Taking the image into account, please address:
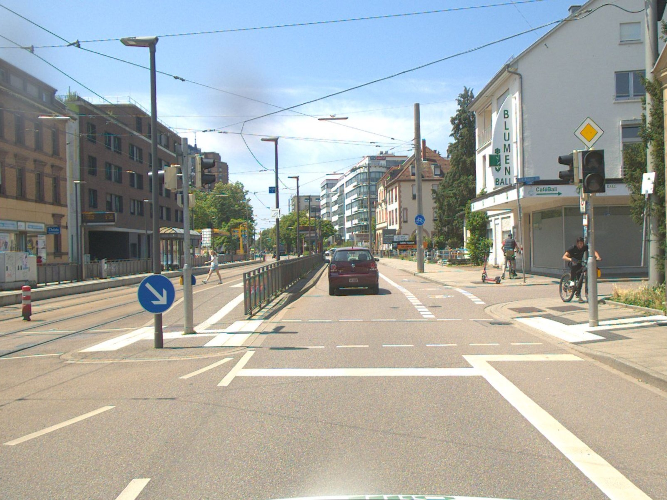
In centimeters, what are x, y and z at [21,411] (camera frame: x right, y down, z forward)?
(-307, 151, 680)

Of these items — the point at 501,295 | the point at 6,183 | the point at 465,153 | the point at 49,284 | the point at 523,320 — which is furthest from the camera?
the point at 465,153

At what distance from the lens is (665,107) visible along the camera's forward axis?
12306 mm

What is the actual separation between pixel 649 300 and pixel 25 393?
11.6m

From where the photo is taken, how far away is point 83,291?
94.5ft

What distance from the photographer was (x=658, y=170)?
46.0 ft

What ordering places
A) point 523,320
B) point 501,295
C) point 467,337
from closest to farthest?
1. point 467,337
2. point 523,320
3. point 501,295

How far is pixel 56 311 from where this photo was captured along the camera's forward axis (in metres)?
20.5

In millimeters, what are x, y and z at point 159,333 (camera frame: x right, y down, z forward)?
(-3306, 1529, 13014)

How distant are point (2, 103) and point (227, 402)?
47.1 m

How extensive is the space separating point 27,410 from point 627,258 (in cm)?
2546

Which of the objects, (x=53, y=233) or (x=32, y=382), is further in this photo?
(x=53, y=233)

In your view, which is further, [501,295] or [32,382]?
[501,295]

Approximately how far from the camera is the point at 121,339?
1240cm

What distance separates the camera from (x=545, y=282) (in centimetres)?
2477

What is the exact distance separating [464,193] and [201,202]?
54.1 m

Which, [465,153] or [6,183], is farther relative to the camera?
[465,153]

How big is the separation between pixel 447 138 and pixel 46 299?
1841 inches

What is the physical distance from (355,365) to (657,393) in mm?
3684

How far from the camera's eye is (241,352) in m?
10.3

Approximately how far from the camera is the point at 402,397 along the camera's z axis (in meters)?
7.04

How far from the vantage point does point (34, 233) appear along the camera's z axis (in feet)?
170

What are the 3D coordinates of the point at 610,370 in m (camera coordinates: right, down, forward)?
(3.51, 1.46, 8.37)
